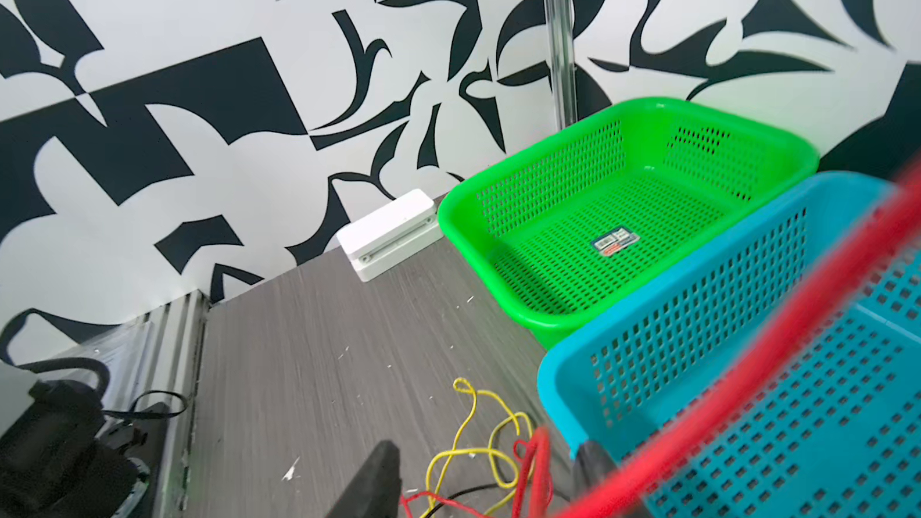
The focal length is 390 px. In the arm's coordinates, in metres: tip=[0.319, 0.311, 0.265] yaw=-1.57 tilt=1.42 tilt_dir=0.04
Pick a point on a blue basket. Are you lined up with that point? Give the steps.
Blue basket: at (895, 462)
Where the gripper would land if lowered straight down: below the image
Error right in the image ≈ 0.237 m
Error up in the image ≈ 0.091 m
Image right, in the arm's axes = (cos(yaw), sin(yaw)) = (cos(-1.57), sin(-1.57)) = (0.001, -1.000)
Image up, in the arm's axes = (-sin(yaw), cos(yaw)) = (1.000, 0.001)
Move = error right * image right + error up * image up = 0.237 * (0.001, -1.000) + 0.091 * (1.000, 0.001) = (0.091, -0.237) m
Target = tip + move = (0.319, 0.311) + (0.091, -0.237) = (0.410, 0.074) m
Length of the move = sqrt(0.091^2 + (-0.237)^2) = 0.254 m
Lined up (within 0.02 m)? 0.254 >= 0.02, so no
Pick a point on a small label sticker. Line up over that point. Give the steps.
Small label sticker: at (616, 239)
Where the gripper would land if lowered straight down: below the image
Error right in the image ≈ 0.108 m
Error up in the image ≈ 0.354 m
Image right, in the arm's axes = (cos(yaw), sin(yaw)) = (cos(-1.57), sin(-1.57)) = (0.001, -1.000)
Image up, in the arm's axes = (-sin(yaw), cos(yaw)) = (1.000, 0.001)
Move = error right * image right + error up * image up = 0.108 * (0.001, -1.000) + 0.354 * (1.000, 0.001) = (0.354, -0.108) m
Target = tip + move = (0.319, 0.311) + (0.354, -0.108) = (0.673, 0.203) m
Length of the move = sqrt(0.354^2 + (-0.108)^2) = 0.370 m
Lined up already (within 0.02 m)? 0.370 >= 0.02, so no
